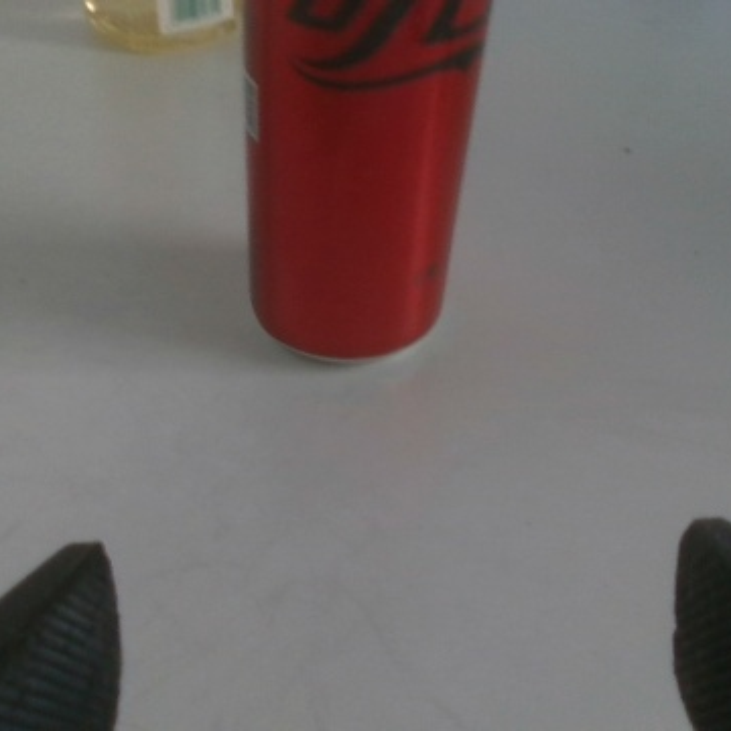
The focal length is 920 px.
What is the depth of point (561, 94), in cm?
39.7
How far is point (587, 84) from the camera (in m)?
0.405
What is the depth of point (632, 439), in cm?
24.8
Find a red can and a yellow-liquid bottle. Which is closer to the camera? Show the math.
Red can: at (362, 63), depth ≈ 19.5 cm
Yellow-liquid bottle: at (141, 29), depth ≈ 40.3 cm
Depths: 19.5 < 40.3
Answer: red can
